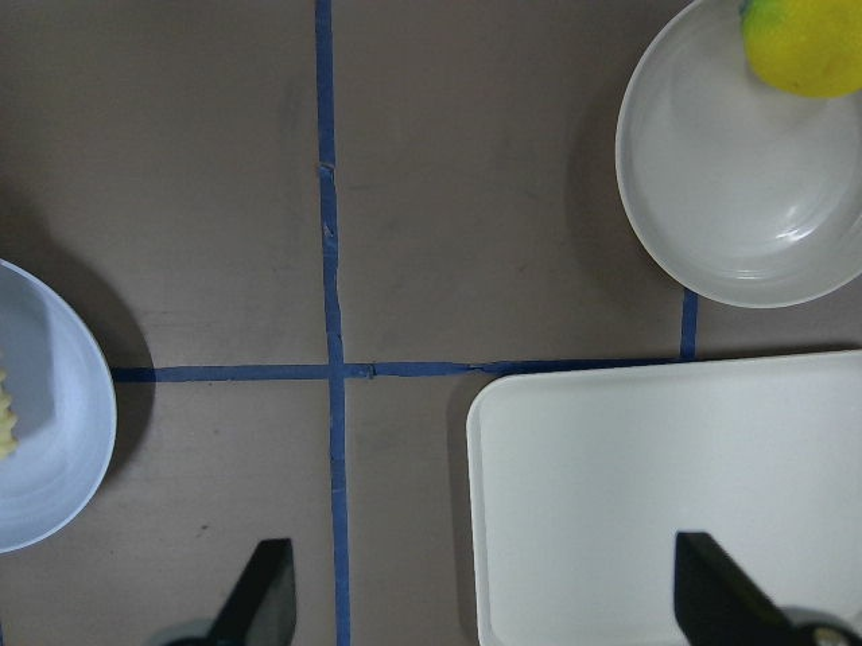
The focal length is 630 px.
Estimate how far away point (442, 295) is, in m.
0.414
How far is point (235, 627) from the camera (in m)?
0.111
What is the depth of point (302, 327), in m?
0.413
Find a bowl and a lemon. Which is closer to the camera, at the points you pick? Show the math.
Bowl: pixel (58, 382), depth ~ 40.9 cm
Lemon: pixel (803, 43), depth ~ 34.2 cm
Comparison: 34.2 < 40.9
Closer to the camera: lemon
